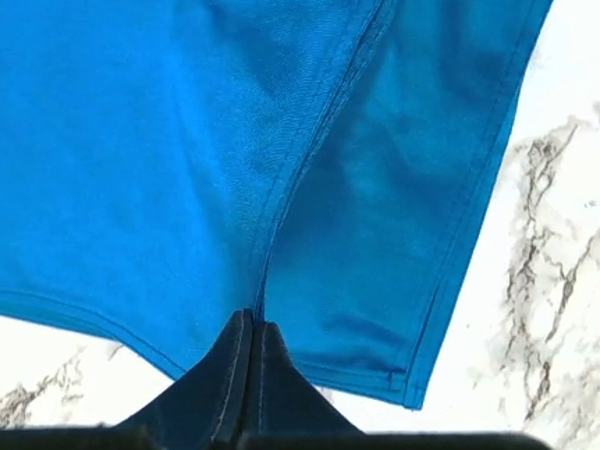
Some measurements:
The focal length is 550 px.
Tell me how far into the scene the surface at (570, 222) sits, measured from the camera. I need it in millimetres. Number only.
220
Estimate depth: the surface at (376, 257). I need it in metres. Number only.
0.207
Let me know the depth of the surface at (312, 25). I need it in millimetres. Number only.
166
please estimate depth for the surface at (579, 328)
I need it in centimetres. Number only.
23.3
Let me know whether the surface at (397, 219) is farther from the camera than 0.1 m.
yes
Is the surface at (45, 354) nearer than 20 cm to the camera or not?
no
